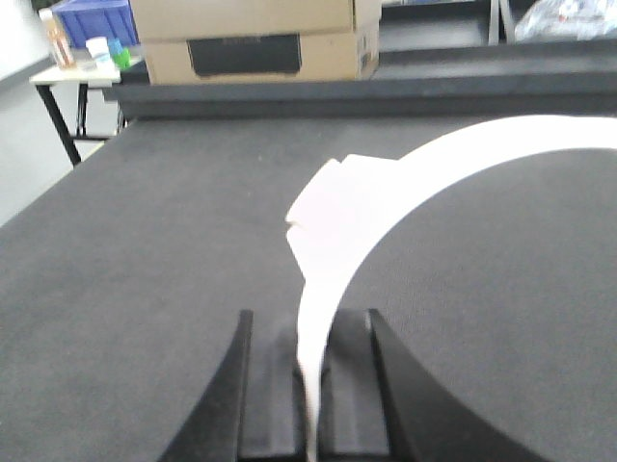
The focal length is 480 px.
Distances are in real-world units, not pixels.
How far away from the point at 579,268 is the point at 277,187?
44.0cm

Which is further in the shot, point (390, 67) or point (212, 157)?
point (390, 67)

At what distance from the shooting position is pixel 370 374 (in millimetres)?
92

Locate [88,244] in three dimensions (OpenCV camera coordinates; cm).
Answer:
(-32.7, 4.4, 71.6)

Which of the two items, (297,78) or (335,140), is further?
(297,78)

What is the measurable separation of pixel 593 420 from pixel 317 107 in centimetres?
71.4

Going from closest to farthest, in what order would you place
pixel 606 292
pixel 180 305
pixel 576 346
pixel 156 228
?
pixel 576 346 < pixel 606 292 < pixel 180 305 < pixel 156 228

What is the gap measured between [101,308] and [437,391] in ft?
1.937

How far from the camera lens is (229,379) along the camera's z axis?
0.289 feet

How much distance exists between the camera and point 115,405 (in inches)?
18.78

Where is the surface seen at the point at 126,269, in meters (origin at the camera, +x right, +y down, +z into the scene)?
(-0.247, 0.073, 0.654)

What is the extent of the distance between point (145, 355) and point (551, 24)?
1410 mm

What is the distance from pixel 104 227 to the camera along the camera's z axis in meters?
0.750

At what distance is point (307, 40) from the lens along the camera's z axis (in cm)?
91.0

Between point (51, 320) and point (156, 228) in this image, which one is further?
point (156, 228)

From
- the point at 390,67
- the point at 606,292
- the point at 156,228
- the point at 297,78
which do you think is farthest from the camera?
the point at 390,67

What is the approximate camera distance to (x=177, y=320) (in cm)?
56.0

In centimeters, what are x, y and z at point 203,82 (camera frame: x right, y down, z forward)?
(-22.0, -28.3, 101.1)

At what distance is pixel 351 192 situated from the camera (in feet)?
0.390

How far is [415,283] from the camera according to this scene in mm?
557

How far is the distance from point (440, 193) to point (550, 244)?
16.9 centimetres

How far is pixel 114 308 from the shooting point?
0.593 meters

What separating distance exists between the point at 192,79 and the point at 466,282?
734 mm
